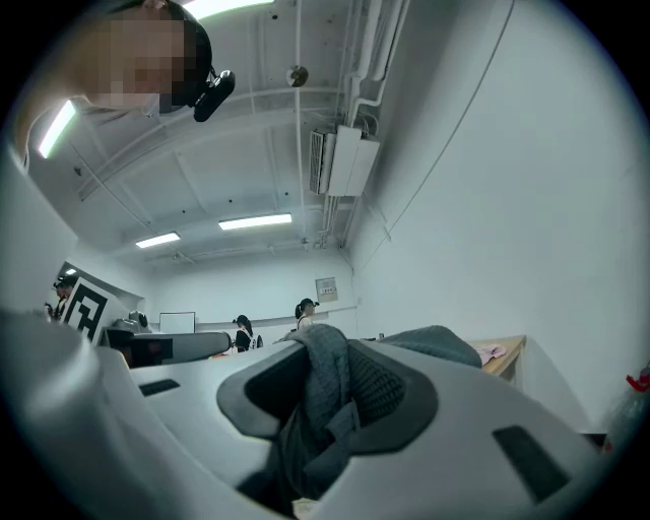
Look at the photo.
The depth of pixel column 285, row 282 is 137.4 in.
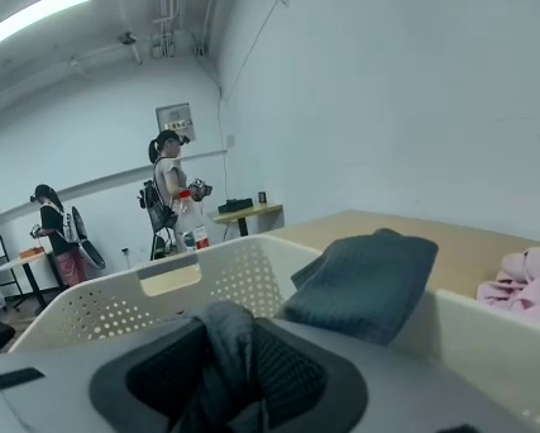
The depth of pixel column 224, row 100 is 92.3 in.
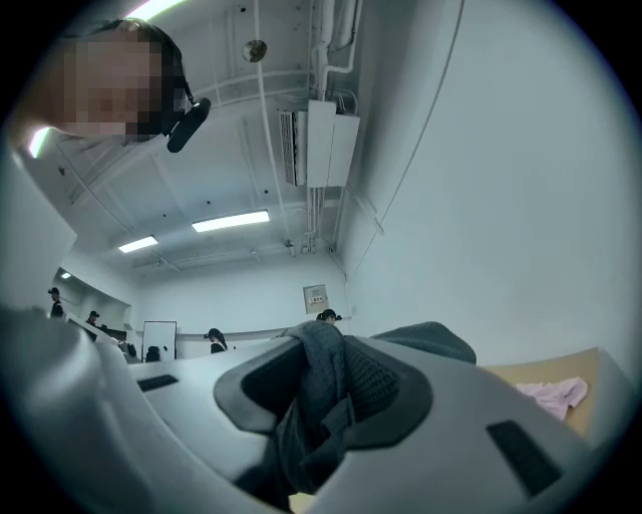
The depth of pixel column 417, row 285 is 44.0 in.
